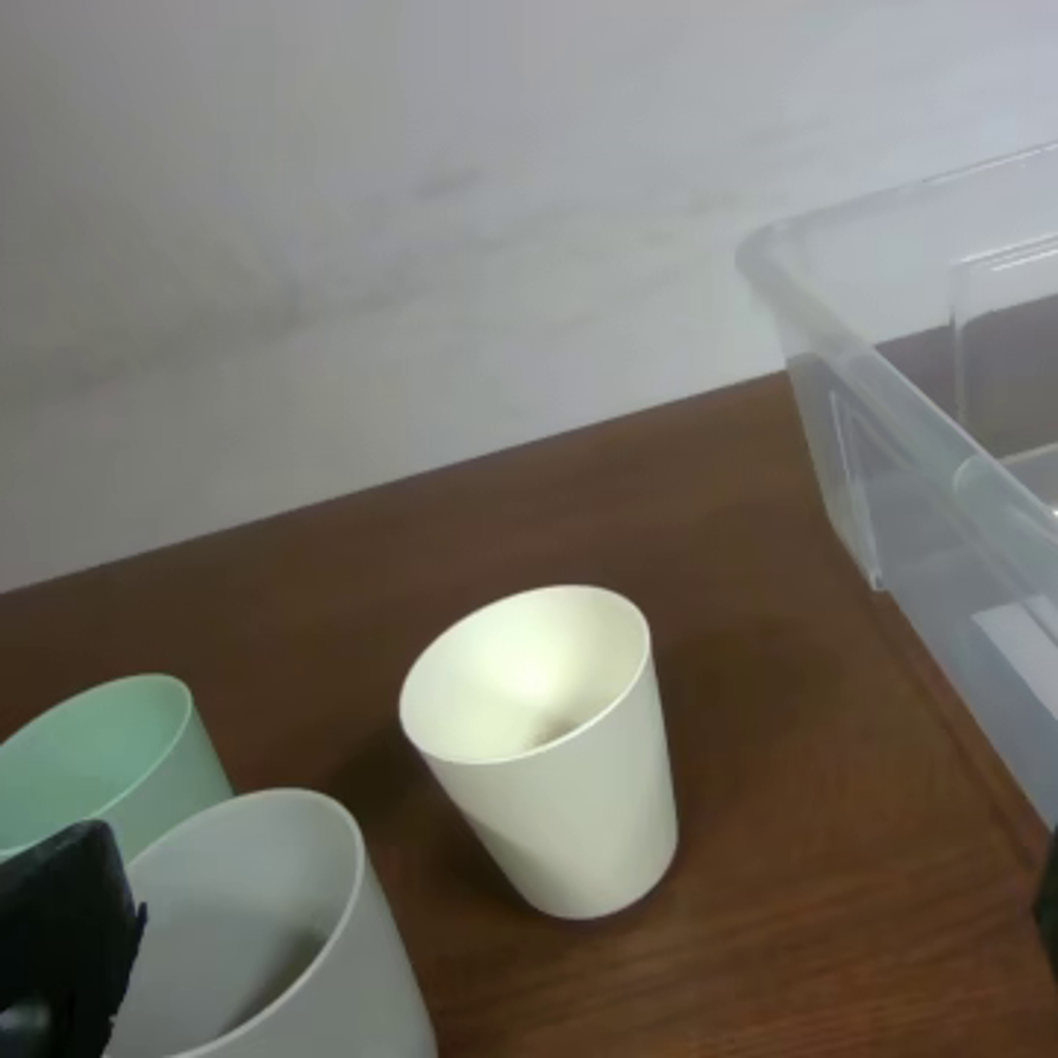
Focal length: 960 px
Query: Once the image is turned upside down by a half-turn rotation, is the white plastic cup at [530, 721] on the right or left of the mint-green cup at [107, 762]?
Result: left
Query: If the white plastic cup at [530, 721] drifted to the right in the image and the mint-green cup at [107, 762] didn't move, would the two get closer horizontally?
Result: no
